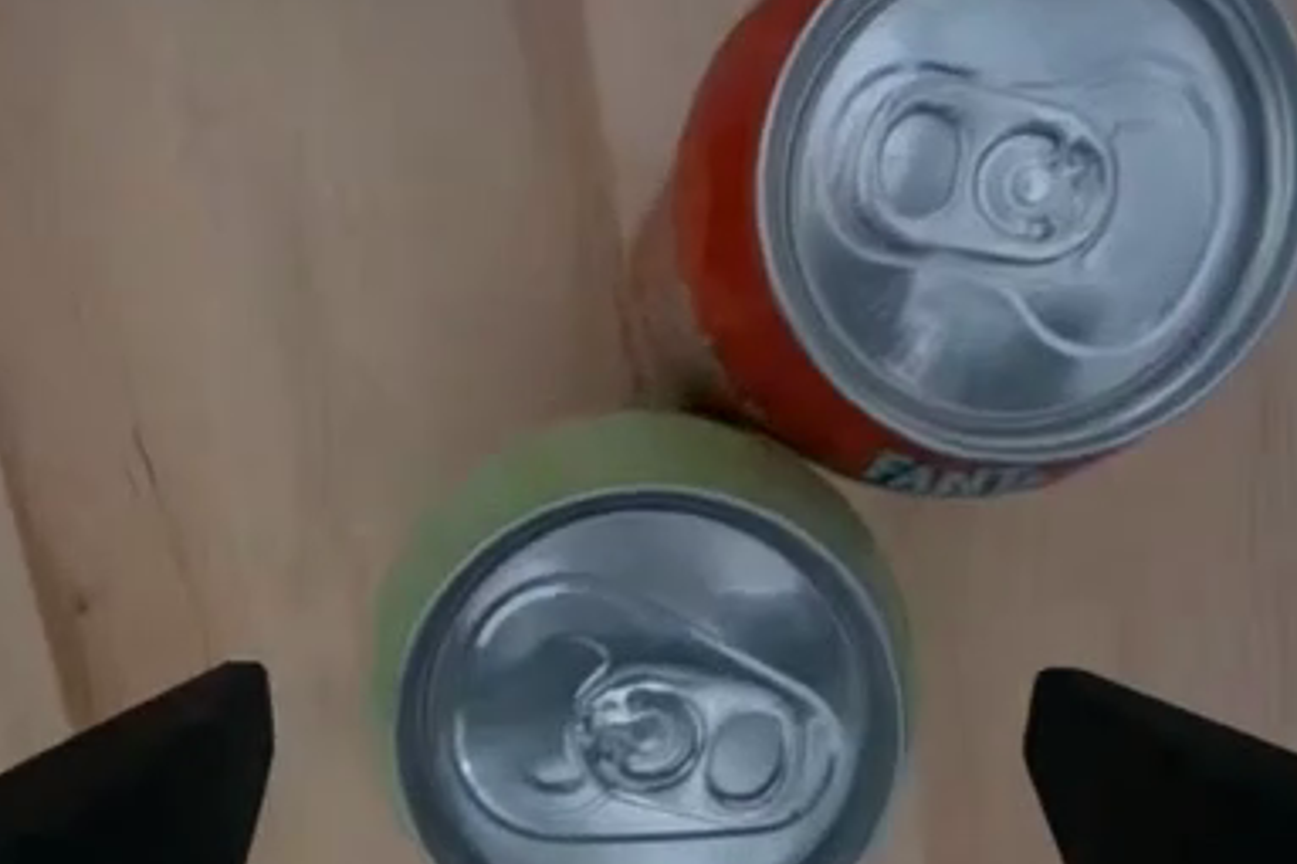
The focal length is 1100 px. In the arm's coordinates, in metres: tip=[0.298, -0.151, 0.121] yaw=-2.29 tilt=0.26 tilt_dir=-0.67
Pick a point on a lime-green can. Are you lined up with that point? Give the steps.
Lime-green can: at (638, 726)
Where the gripper would land: (660, 712)
Offset right in the picture ~ -0.002 m
Offset up in the picture ~ -0.002 m
Picture right, in the arm's axes = (cos(yaw), sin(yaw)) = (cos(-2.29), sin(-2.29)) = (-0.659, -0.752)
Picture up, in the arm's axes = (-sin(yaw), cos(yaw)) = (0.752, -0.659)
Move = offset right * picture right + offset up * picture up = -0.002 * (-0.659, -0.752) + (-0.002) * (0.752, -0.659) = (0.000, 0.003) m
Target = tip + move = (0.298, -0.151) + (0.000, 0.003) = (0.298, -0.148) m
Distance to move = sqrt(0.000**2 + 0.003**2) = 0.003 m
Lined up (within 0.02 m)? 0.003 < 0.02, so yes
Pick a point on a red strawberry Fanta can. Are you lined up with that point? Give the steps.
Red strawberry Fanta can: at (1000, 188)
Where the gripper would land: (660, 712)
Offset right in the picture ~ 0.033 m
Offset up in the picture ~ 0.053 m
Picture right, in the arm's axes = (cos(yaw), sin(yaw)) = (cos(-2.29), sin(-2.29)) = (-0.659, -0.752)
Picture up, in the arm's axes = (-sin(yaw), cos(yaw)) = (0.752, -0.659)
Move = offset right * picture right + offset up * picture up = 0.033 * (-0.659, -0.752) + 0.053 * (0.752, -0.659) = (0.018, -0.060) m
Target = tip + move = (0.298, -0.151) + (0.018, -0.060) = (0.316, -0.211) m
Distance to move = sqrt(0.018**2 + (-0.060)**2) = 0.063 m
Lined up (within 0.02 m)? 0.063 >= 0.02, so no
